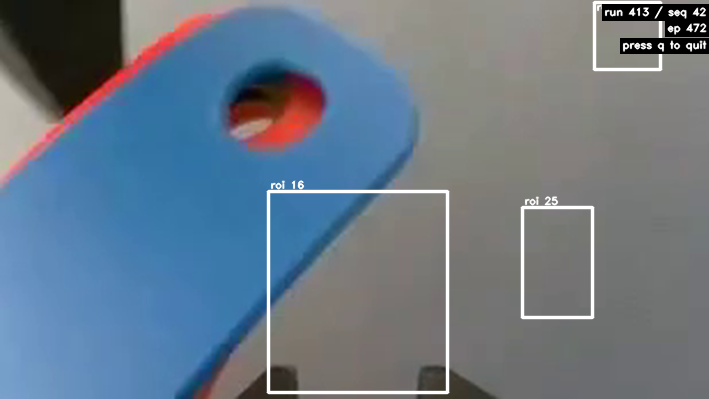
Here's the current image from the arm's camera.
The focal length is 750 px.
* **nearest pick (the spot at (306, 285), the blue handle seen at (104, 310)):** The blue handle seen at (104, 310)
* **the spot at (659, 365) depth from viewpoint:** 12.2 cm
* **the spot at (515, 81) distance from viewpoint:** 14.2 cm
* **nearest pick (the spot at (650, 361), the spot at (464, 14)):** The spot at (650, 361)
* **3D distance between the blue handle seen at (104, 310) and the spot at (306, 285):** 6.9 cm
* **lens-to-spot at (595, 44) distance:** 14.0 cm
